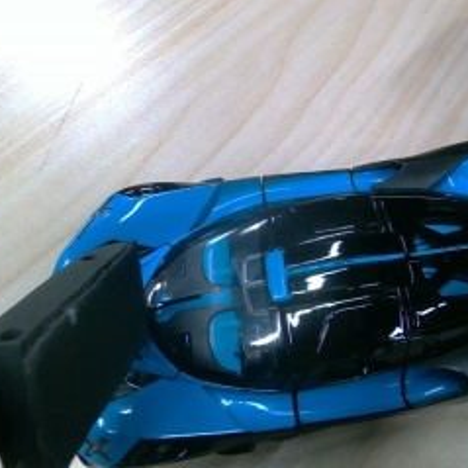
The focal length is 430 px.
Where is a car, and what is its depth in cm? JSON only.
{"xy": [335, 279], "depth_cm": 9.2}
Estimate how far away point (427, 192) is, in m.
0.11
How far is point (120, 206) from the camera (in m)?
0.11
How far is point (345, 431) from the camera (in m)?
0.11
